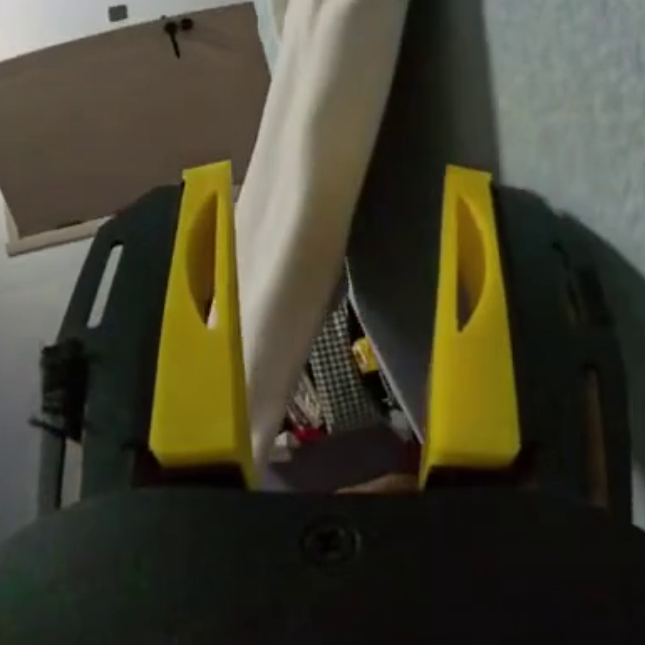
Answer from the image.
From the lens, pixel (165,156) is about 233 cm away.
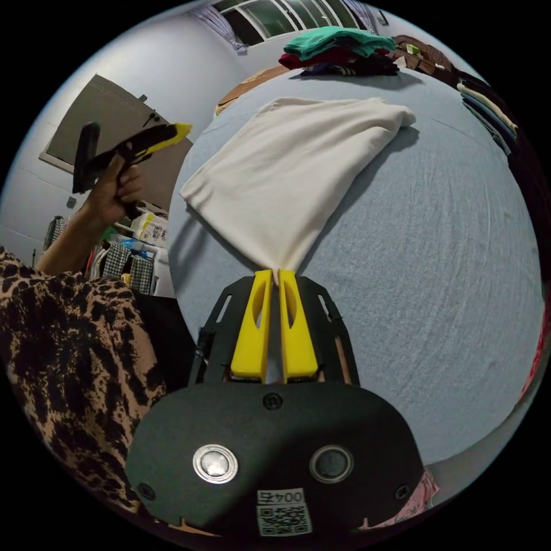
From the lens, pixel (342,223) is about 17 cm away.
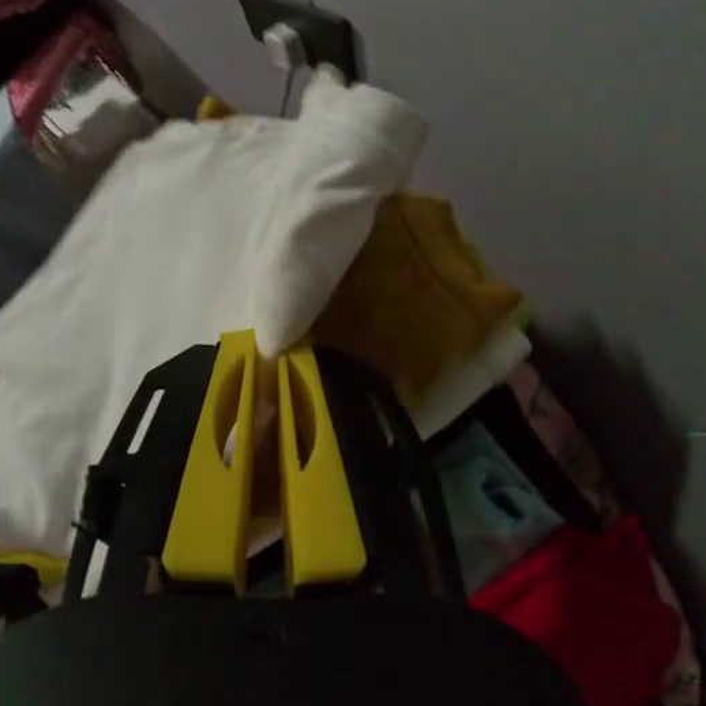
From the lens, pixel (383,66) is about 39 cm away.
